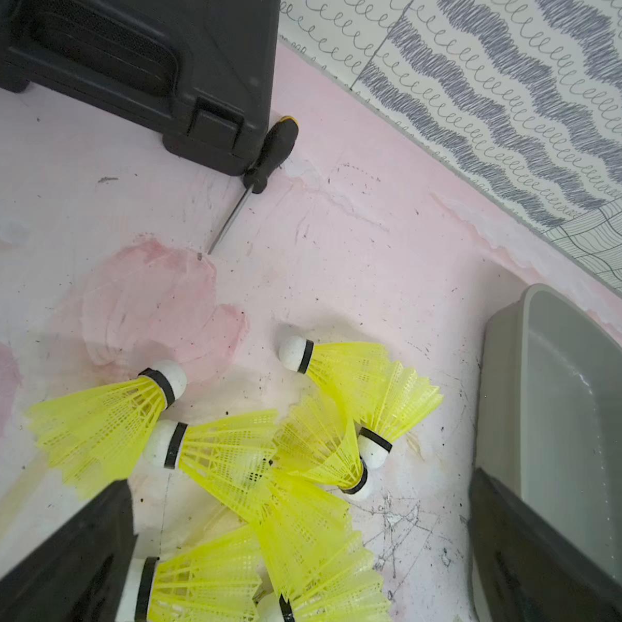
| Vertical direction from the tool axis to the screwdriver in wrist view | up |
| the screwdriver left or right of hand | left |
| forward gap from fingertips along the approach axis to the screwdriver | 28.3 cm |
